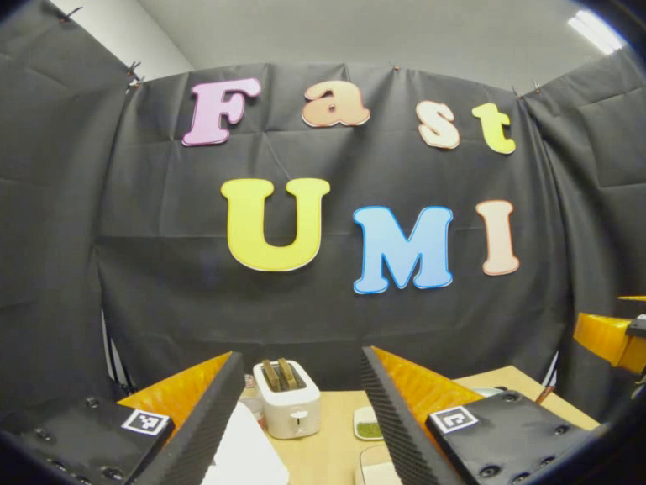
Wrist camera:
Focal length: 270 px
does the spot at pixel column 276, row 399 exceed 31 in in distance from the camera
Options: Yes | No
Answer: No
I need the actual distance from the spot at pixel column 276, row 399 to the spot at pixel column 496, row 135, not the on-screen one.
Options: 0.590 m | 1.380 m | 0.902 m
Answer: 1.380 m
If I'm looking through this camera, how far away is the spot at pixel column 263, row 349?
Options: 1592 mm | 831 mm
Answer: 831 mm
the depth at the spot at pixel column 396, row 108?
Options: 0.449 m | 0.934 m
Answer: 0.934 m
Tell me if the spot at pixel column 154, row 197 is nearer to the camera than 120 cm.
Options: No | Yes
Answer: Yes
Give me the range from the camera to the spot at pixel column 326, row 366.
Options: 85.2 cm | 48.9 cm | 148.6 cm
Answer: 85.2 cm
